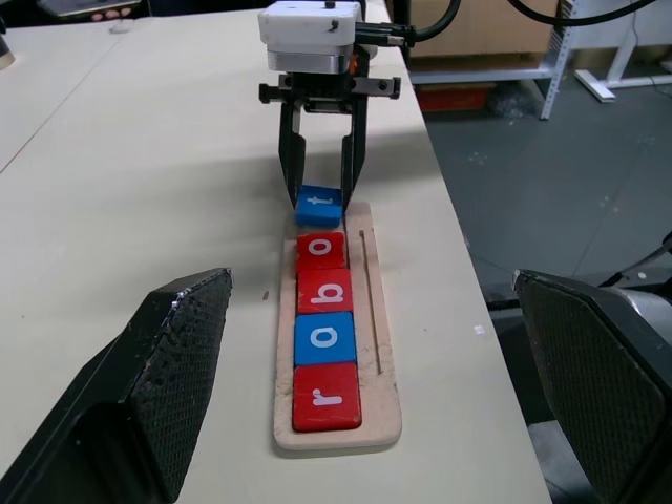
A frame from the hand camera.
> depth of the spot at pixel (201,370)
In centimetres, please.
The spot at pixel (201,370) sits about 8.1 centimetres away.
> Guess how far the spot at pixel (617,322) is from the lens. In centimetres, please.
6.9 centimetres, roughly.
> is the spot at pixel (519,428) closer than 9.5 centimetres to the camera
no
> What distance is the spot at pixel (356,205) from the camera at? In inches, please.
Roughly 12.0 inches from the viewpoint.
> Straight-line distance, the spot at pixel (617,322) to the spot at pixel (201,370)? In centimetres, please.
I get 7.6 centimetres.
